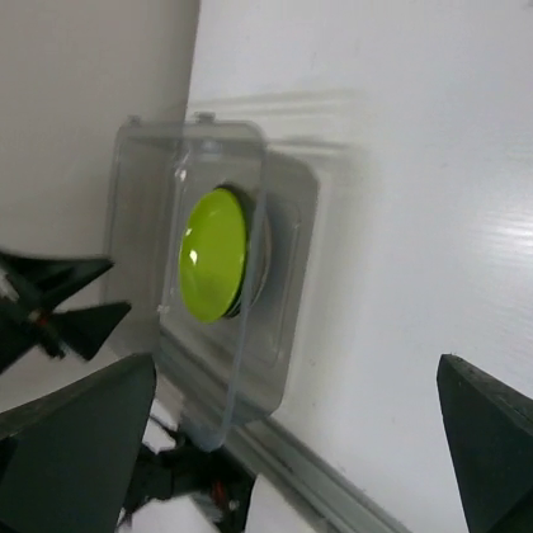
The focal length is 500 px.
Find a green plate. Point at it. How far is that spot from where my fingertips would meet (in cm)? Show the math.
Where the fingertips would meet: pixel (293, 365), depth ≈ 14.9 cm
Green plate: pixel (213, 244), depth ≈ 57.8 cm
Ahead = object depth - fingertip depth = 57.8 - 14.9 = 42.9 cm
Right of the fingertips ≈ -11.0 cm
Down from the fingertips ≈ -8.5 cm
Straight-line distance = √(ahead² + right² + down²) = √(42.9² + (-11.0)² + (-8.5)²) = 45.1 cm
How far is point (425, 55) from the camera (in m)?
0.386
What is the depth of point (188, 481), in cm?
59.4
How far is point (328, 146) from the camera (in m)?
0.479
